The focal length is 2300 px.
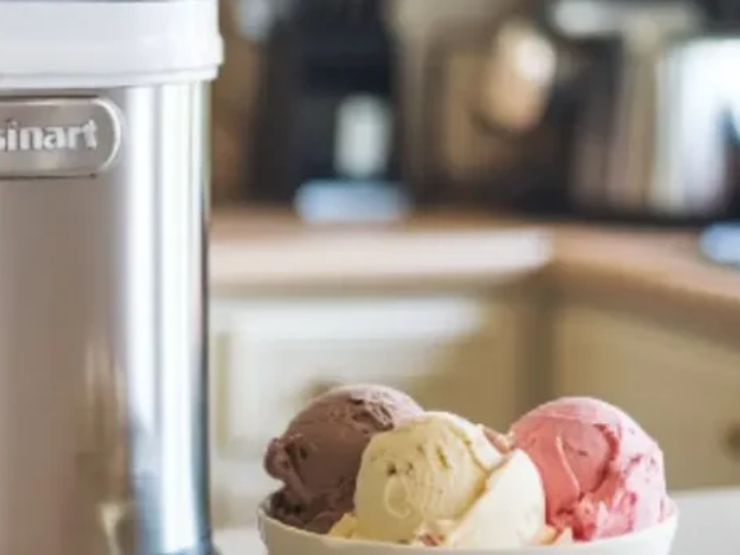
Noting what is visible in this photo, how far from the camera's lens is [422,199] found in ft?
10.5

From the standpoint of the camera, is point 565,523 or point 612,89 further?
point 612,89

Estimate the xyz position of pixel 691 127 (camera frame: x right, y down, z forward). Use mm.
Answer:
(393, -184, 2851)

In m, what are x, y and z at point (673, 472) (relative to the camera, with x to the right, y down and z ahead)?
(0.32, 0.21, 2.49)

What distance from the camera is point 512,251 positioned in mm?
2690

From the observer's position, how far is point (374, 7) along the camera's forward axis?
299cm

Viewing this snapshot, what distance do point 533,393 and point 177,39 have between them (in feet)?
5.53

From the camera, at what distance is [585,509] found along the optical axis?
39.2 inches

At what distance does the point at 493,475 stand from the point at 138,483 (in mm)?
196

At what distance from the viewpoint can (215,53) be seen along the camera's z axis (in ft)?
3.68

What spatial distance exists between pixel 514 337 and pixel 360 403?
1670mm

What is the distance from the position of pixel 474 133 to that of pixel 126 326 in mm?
2140

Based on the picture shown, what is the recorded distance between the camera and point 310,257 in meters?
2.57

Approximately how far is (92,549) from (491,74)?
6.65 feet

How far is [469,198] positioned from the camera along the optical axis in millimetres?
3202

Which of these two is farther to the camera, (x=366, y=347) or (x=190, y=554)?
(x=366, y=347)

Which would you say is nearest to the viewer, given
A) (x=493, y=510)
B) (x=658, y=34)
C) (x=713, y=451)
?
(x=493, y=510)

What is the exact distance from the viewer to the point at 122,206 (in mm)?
1070

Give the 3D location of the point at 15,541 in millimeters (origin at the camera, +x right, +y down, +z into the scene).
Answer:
(-165, 123, 1059)

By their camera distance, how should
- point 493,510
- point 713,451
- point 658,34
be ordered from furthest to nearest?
point 658,34 > point 713,451 > point 493,510

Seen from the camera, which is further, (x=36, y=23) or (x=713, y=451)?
(x=713, y=451)

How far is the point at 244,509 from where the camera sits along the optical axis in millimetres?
2536

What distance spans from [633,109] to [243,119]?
54cm
